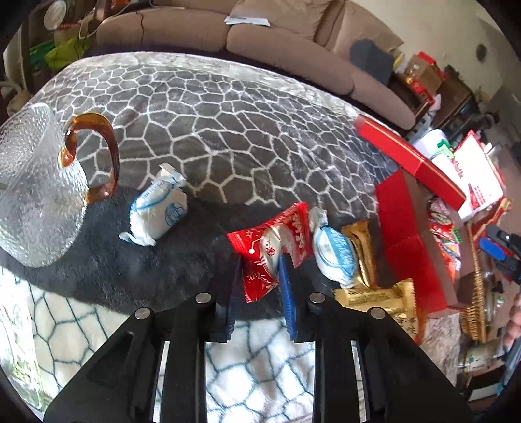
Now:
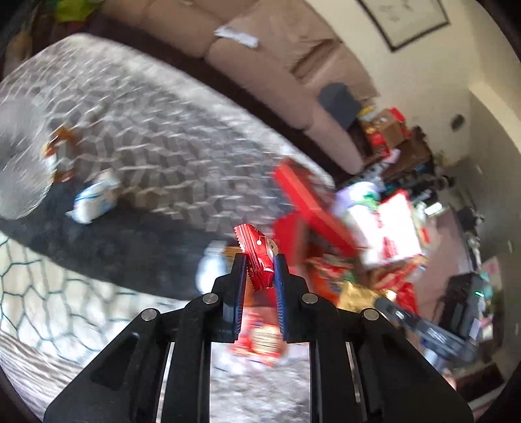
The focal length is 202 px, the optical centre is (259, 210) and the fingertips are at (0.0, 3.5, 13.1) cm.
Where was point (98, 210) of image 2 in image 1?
[165, 221]
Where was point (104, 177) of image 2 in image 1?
[163, 174]
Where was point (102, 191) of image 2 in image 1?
[164, 193]
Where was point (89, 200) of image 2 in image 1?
[149, 210]
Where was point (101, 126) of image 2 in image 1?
[139, 124]
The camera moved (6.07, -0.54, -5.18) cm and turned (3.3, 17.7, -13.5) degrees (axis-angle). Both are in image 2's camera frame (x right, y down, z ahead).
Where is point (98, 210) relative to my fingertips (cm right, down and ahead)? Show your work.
Match in image 1: (165, 221)
Lens distortion: too large to triangulate
Depth: about 14.9 cm
Right of the camera: about -15.6 cm
Down from the camera: about 0.0 cm
From the fingertips = (right, down, depth) - fingertips = (-15.6, 0.0, 14.9) - (0.0, 3.5, 13.1) = (-15.6, -3.5, 1.8) cm
Between the fingers? no
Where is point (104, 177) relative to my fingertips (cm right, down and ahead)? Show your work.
Match in image 1: (163, 174)
Lens distortion: too large to triangulate
Depth: about 16.1 cm
Right of the camera: about -15.9 cm
Down from the camera: about -3.4 cm
From the fingertips = (right, down, depth) - fingertips = (-15.9, -3.4, 16.1) - (0.0, 3.5, 13.1) = (-15.9, -6.9, 3.0) cm
Between the fingers? no
